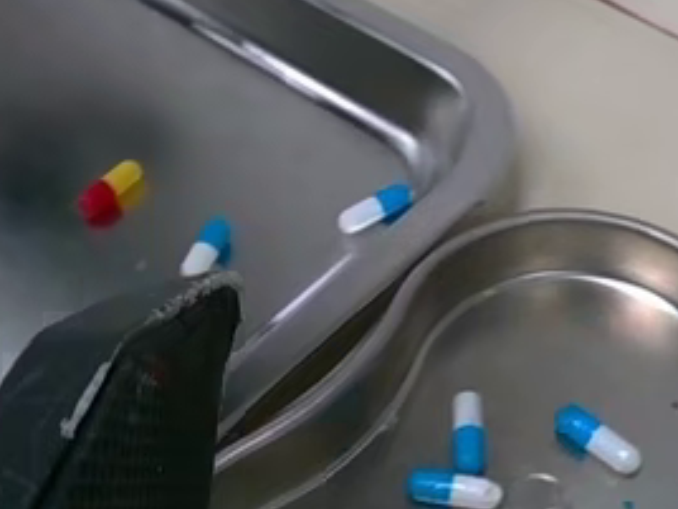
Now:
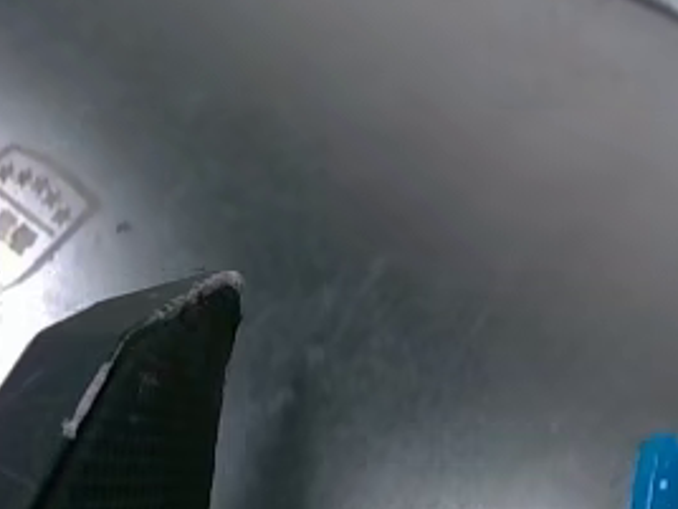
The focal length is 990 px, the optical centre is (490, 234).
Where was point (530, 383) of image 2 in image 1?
[172, 205]
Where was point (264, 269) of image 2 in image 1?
[74, 162]
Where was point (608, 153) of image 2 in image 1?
[235, 131]
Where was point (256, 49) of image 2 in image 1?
[94, 83]
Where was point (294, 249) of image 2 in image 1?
[89, 156]
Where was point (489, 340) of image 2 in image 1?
[161, 191]
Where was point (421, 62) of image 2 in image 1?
[166, 93]
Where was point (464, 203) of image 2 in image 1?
[166, 145]
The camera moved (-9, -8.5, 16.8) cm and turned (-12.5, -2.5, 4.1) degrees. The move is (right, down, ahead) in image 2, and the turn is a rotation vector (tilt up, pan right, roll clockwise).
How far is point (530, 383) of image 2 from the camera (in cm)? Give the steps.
Same point in image 1: (172, 205)
Lens distortion: small
Without the rotation = (172, 205) rotated by (12.5, 2.5, -4.1) degrees = (202, 8)
Disparity in y = 8 − 383 = -375 px
Pixels from centre = 8 − 234 = -226 px
Depth = (focal length × move down − pixels from centre × move ahead) / disparity = (990 × (-8.5) − (-226) × 16.8) / (-375) = (-8415 − (-3796.8)) / (-375) = -4618.2 / (-375) = 12.3 cm
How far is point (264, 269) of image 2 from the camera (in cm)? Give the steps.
Same point in image 1: (74, 162)
Lens distortion: small
Without the rotation = (74, 162) rotated by (12.5, 2.5, -4.1) degrees = (98, -29)
Disparity in y = -29 − 269 = -298 px
Pixels from centre = -29 − 234 = -263 px
Depth = (focal length × move down − pixels from centre × move ahead) / disparity = (990 × (-8.5) − (-263) × 16.8) / (-298) = (-8415 − (-4418.4)) / (-298) = -3996.6 / (-298) = 13.4 cm
